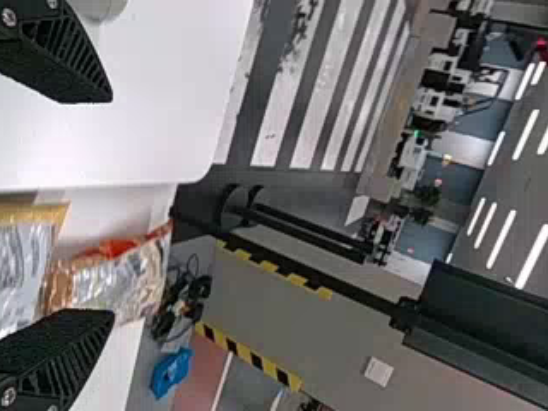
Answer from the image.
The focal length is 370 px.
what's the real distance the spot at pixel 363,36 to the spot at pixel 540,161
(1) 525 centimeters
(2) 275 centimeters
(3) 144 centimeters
1
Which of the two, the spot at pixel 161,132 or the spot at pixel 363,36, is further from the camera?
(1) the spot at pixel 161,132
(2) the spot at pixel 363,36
2
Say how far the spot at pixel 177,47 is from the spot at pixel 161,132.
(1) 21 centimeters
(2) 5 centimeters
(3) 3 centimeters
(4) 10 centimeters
4
